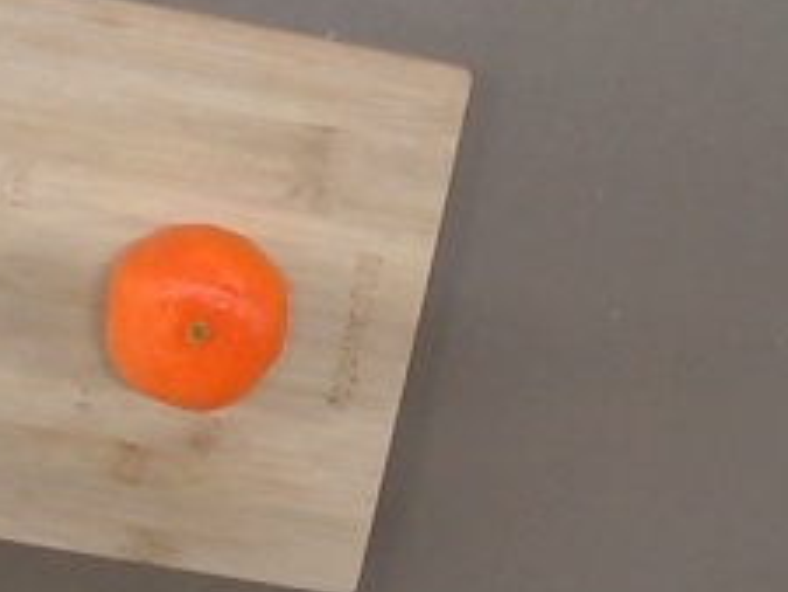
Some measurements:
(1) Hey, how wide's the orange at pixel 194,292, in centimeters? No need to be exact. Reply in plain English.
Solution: The estimated width of the orange at pixel 194,292 is 7 cm.
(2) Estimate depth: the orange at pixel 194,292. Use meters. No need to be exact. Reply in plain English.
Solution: From the lens, the orange at pixel 194,292 is about 0.52 m away.
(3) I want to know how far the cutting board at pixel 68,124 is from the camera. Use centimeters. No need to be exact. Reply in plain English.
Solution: The camera is separated from the cutting board at pixel 68,124 by 57 cm.
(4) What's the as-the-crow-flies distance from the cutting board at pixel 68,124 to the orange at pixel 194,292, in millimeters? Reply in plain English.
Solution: Measured point to point, the cutting board at pixel 68,124 and the orange at pixel 194,292 are 96 mm apart.
